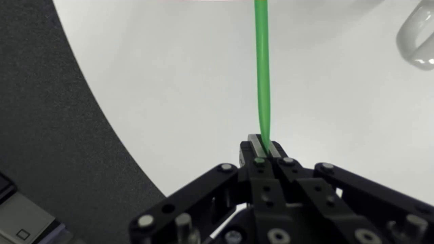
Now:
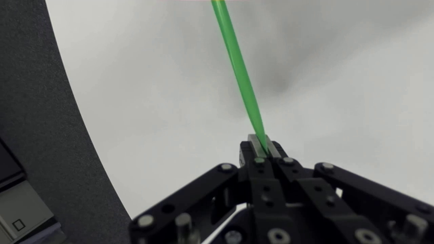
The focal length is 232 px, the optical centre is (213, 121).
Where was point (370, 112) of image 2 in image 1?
[315, 90]
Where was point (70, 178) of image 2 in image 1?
[64, 180]
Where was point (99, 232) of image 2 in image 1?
[105, 223]
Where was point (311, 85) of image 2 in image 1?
[280, 79]
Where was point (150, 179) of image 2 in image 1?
[175, 158]
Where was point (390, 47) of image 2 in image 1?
[320, 54]
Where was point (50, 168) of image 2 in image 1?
[41, 174]
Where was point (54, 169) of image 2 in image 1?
[46, 175]
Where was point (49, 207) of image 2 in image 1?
[49, 211]
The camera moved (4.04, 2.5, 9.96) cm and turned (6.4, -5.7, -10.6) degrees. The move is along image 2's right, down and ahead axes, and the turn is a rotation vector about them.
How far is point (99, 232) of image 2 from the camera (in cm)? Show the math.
In image 1: (105, 223)
Lens distortion: small
Without the rotation = (105, 223) rotated by (-6.4, 5.7, 10.6) degrees = (108, 230)
Disparity in x = 108 - 99 = 9 px, too small to triangulate
Estimated depth ~ 208.6 cm
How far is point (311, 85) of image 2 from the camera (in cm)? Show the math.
In image 1: (280, 79)
Lens distortion: small
Without the rotation = (280, 79) rotated by (-6.4, 5.7, 10.6) degrees = (309, 120)
Disparity in y = 120 - 85 = 35 px
Pixels from centre = 120 - 121 = -1 px
Depth = (focal length * move down - pixels from centre * move ahead) / disparity = (232 * 2.5 - (-1) * 9.96) / 35 = (580 - (-9.96)) / 35 = 589.96 / 35 = 16.9 cm
